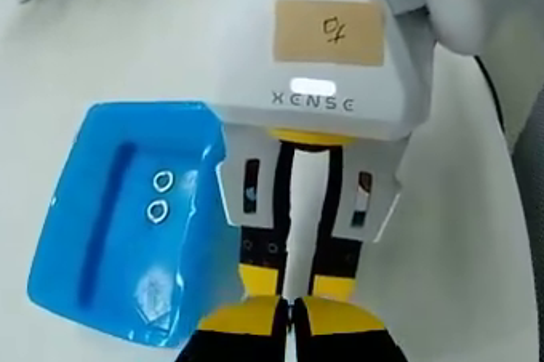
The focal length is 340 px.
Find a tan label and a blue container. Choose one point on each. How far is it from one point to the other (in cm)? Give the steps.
Tan label: pixel (316, 31), depth ≈ 7.5 cm
Blue container: pixel (133, 277), depth ≈ 21.8 cm
Offset in the image plane ≈ 17.4 cm
Depth offset = 21.8 - 7.5 = 14.3 cm
Total distance = √(offset in the image plane² + depth offset²) = √(17.4² + 14.3²) = 22.5 cm
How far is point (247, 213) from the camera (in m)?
0.158
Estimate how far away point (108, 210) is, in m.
0.248
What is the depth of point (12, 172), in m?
0.279
